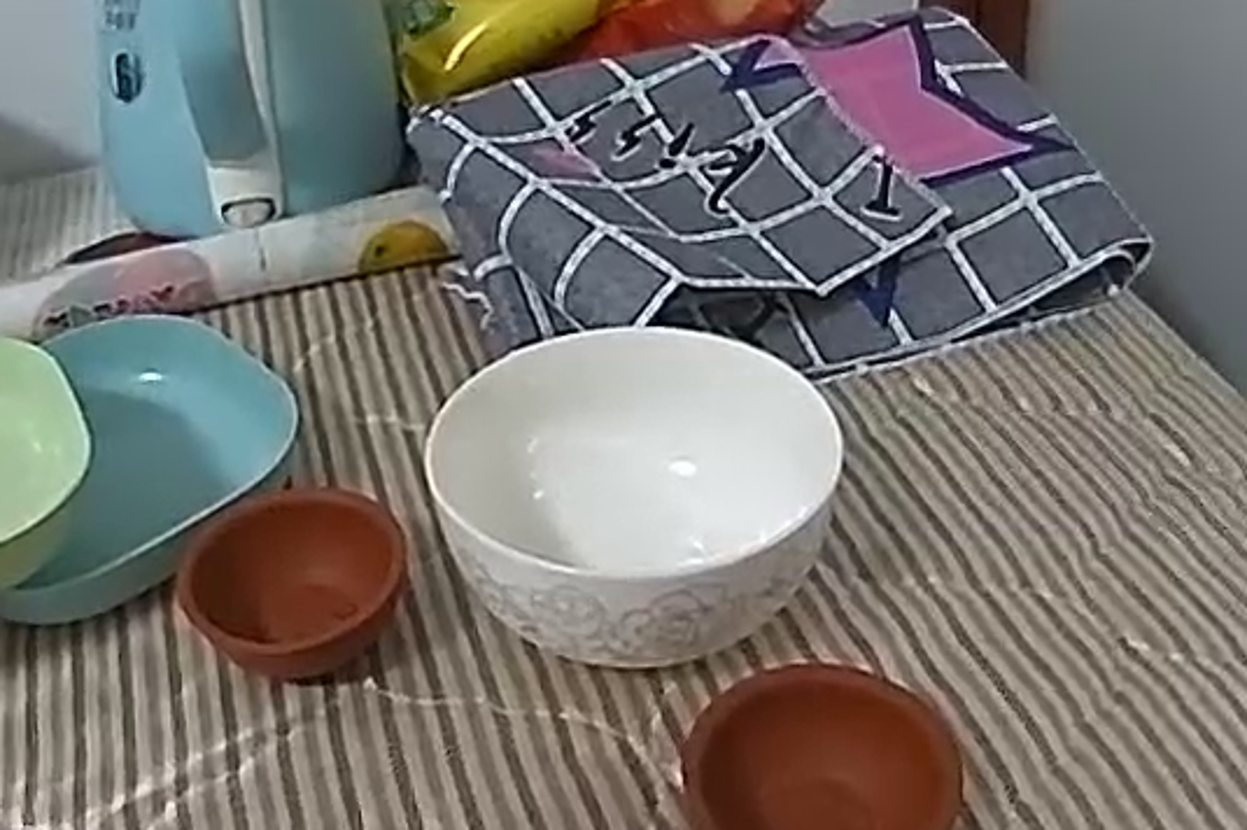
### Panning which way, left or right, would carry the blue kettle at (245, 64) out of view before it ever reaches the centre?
right

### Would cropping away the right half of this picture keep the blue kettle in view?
yes

